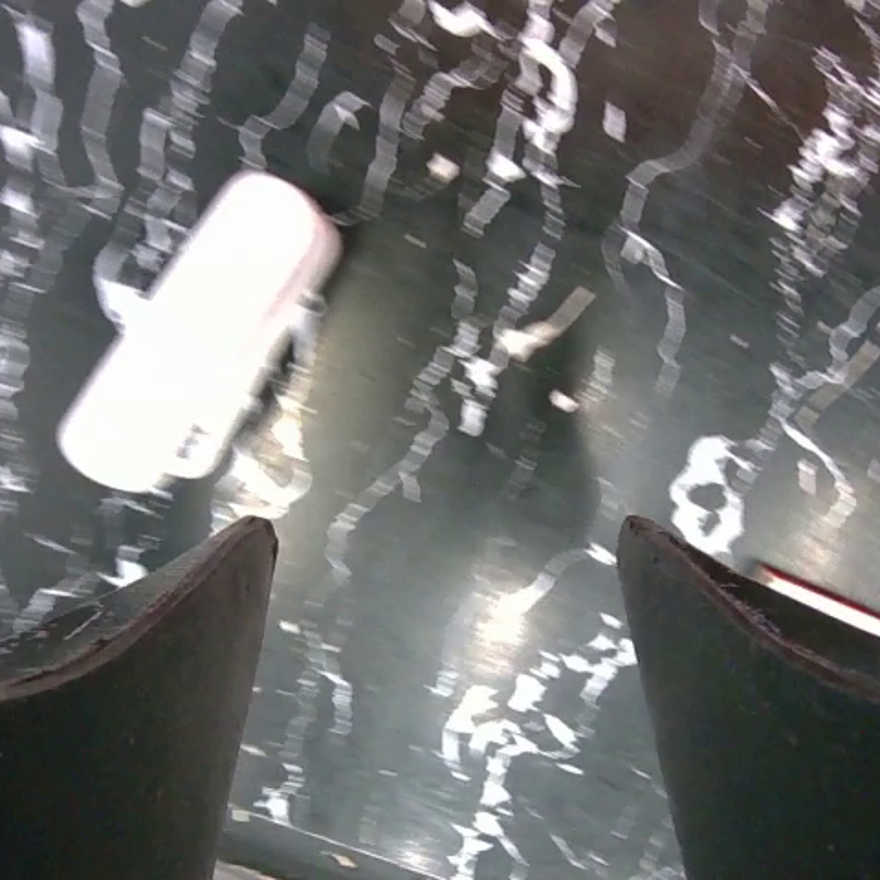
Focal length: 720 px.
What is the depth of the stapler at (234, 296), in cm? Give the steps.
Real size ≈ 10.4 cm
Endpoints: (110, 488), (302, 193)
Size in pixels = sqrt((302 - 110)^2 + (488 - 193)^2) = 352 px
Distance from the camera = focal length * real size / size in pixels = 720 * 10.4 / 352 = 21.3 cm
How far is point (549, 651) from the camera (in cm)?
27.0
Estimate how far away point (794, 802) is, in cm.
7.6
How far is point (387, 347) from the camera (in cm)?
25.5
